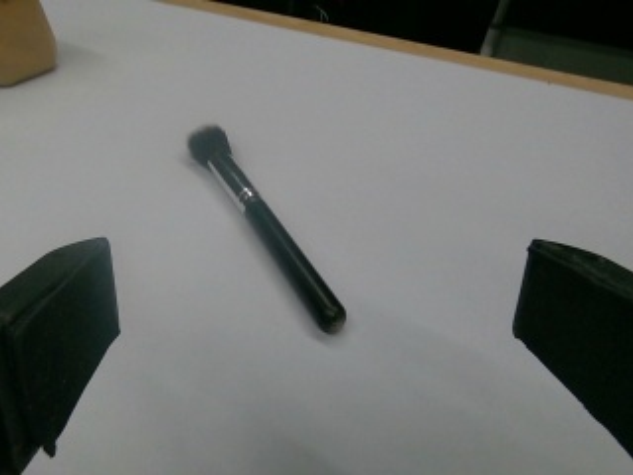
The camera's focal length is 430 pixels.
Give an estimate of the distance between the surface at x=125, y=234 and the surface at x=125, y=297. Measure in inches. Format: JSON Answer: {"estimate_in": 1.6}
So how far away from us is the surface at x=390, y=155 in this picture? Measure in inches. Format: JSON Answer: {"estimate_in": 10.3}
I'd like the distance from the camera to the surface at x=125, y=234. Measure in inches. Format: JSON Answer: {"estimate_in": 7.6}
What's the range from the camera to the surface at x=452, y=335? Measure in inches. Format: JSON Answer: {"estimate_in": 6.6}
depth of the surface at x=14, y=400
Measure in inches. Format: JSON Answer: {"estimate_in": 2.2}
